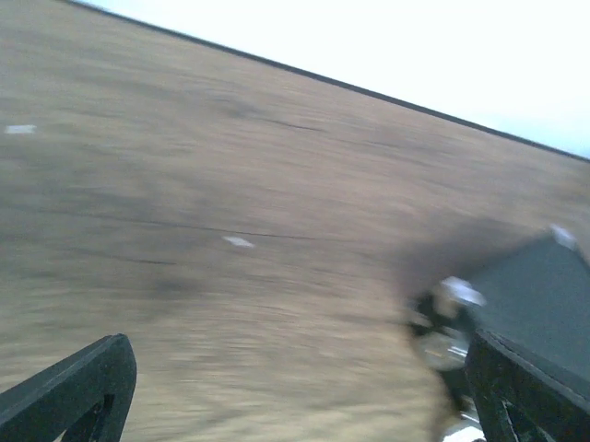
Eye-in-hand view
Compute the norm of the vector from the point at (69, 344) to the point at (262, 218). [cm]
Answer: 16.5
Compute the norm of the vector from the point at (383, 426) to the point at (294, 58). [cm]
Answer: 41.2
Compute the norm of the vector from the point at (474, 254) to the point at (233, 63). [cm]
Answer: 34.4
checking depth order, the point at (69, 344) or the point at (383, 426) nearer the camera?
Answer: point at (69, 344)
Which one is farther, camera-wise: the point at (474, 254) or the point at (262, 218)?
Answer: point at (474, 254)
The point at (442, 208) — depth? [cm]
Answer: 42.0
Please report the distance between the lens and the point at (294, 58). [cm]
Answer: 45.4
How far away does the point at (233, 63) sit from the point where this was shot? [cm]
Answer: 40.1
